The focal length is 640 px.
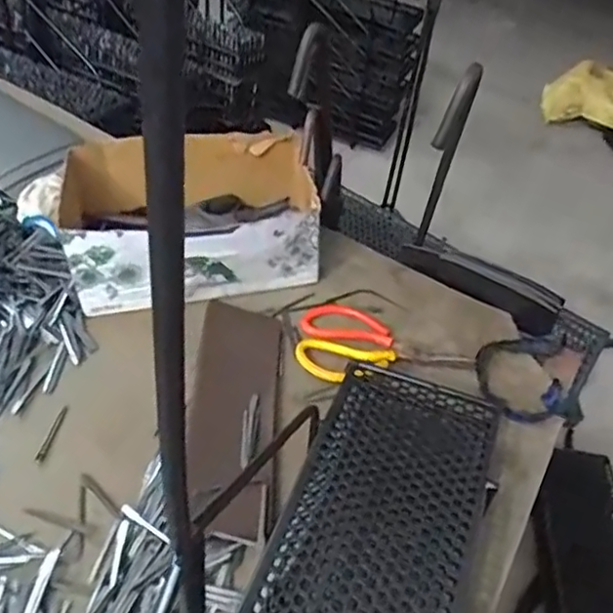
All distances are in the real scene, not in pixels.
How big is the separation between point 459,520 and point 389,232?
40.1 centimetres

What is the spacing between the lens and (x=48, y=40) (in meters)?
1.265

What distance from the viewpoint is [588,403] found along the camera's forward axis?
1.313 m

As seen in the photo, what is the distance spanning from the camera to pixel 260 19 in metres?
2.565

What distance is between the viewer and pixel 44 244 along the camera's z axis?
783mm

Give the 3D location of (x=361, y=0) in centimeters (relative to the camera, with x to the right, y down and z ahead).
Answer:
(18.9, -104.8, 218.2)

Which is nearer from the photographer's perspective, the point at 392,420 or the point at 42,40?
the point at 392,420

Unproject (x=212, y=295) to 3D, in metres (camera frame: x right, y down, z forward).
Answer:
(-0.109, -0.013, 0.735)

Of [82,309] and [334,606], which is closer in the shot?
[334,606]

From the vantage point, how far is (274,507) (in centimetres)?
55.0

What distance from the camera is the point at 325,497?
1.651 ft

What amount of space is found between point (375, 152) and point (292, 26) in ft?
2.103

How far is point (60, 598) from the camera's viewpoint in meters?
0.495

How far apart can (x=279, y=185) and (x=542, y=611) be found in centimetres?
75.8

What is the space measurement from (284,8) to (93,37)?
1.358 metres

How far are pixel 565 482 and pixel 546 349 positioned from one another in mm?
517

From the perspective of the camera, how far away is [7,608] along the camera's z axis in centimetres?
48.5

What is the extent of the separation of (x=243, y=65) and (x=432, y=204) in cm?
91.4

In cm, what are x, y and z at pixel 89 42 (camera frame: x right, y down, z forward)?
(-43.8, -53.3, 128.6)

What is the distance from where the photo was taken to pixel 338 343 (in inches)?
27.75

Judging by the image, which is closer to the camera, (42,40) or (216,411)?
(216,411)

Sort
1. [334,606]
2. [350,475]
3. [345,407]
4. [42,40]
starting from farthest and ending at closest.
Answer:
[42,40]
[345,407]
[350,475]
[334,606]

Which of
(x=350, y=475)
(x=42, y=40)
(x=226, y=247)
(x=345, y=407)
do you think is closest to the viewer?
(x=350, y=475)
